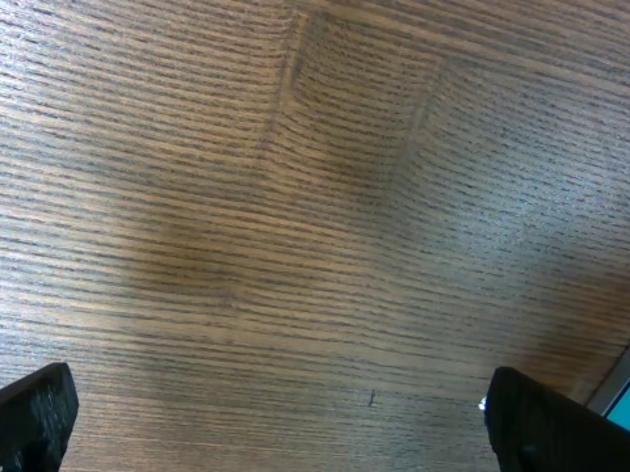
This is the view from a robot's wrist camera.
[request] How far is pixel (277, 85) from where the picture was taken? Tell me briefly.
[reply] Maybe 10.6 centimeters.
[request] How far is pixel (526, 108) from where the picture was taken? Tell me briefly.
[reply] Maybe 12.1 centimeters.
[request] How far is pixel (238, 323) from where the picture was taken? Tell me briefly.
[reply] Maybe 12.7 centimeters.
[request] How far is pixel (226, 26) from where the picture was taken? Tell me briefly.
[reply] Maybe 9.9 centimeters.
